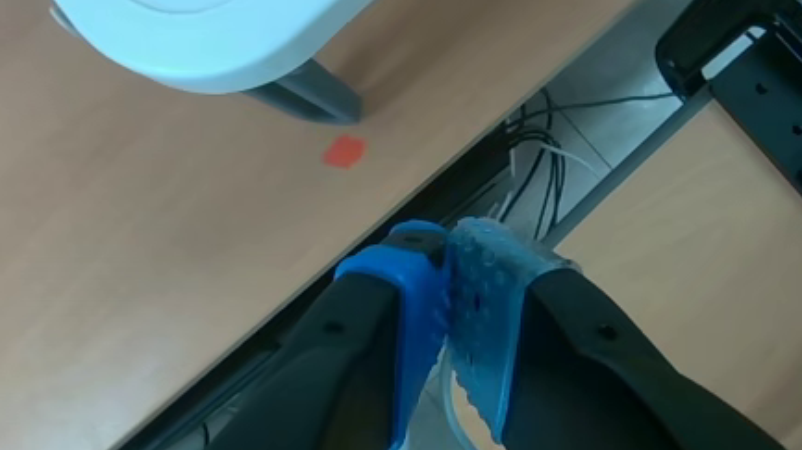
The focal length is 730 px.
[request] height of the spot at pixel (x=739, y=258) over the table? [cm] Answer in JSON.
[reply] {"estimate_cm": 1.9}
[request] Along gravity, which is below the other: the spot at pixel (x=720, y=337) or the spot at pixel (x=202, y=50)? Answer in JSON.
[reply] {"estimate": "spot at pixel (x=720, y=337)"}
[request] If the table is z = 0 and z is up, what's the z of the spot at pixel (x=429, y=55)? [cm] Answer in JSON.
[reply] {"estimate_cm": 0.0}
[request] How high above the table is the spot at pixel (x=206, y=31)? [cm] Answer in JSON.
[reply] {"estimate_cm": 22.8}
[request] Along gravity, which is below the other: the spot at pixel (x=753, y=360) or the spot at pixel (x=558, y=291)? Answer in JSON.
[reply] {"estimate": "spot at pixel (x=753, y=360)"}
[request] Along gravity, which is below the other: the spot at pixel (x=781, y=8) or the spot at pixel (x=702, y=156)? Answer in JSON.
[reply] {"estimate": "spot at pixel (x=702, y=156)"}
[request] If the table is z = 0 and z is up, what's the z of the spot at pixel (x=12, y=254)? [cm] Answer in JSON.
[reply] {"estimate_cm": 0.0}
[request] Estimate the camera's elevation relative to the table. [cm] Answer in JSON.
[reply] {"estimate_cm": 45.9}
